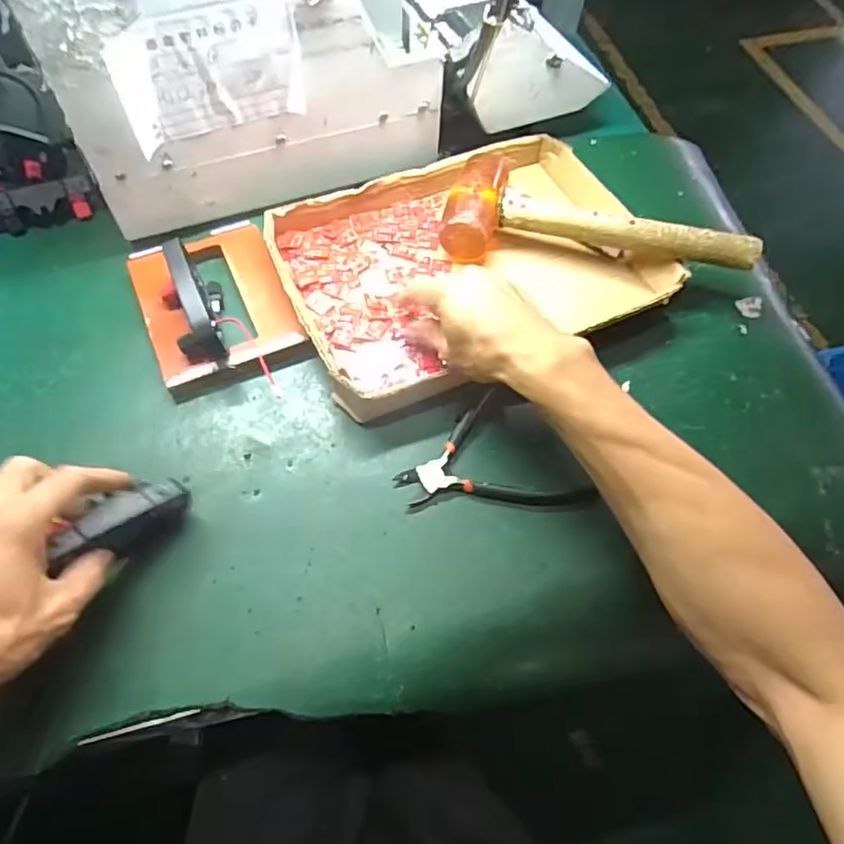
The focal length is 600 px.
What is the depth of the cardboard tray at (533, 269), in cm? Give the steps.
Edges: (302, 328), (620, 199)
Real span ≈ 31.5 cm
Apparent span = sqrt((620 - 302)^2 + (328 - 199)^2) = 343 px
Depth = focal length * real span / apparent span = 600 * 31.5 / 343 = 55.1 cm
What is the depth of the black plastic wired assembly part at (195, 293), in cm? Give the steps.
Edges: (177, 237), (198, 362)
Real span ≈ 10.4 cm
Apparent span = sqrt((198 - 177)^2 + (362 - 237)^2) = 127 px
Depth = focal length * real span / apparent span = 600 * 10.4 / 127 = 49.1 cm
